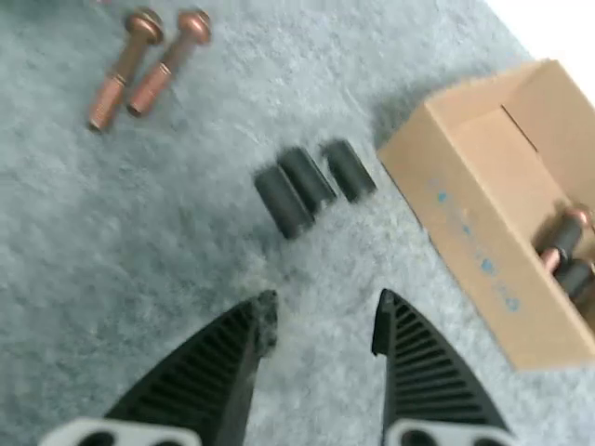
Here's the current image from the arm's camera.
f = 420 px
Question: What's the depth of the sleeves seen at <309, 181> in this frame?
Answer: Close to 21.8 cm.

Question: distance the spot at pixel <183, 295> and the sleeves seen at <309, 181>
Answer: Around 8.4 cm.

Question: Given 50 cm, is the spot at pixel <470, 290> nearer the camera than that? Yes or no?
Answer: Yes

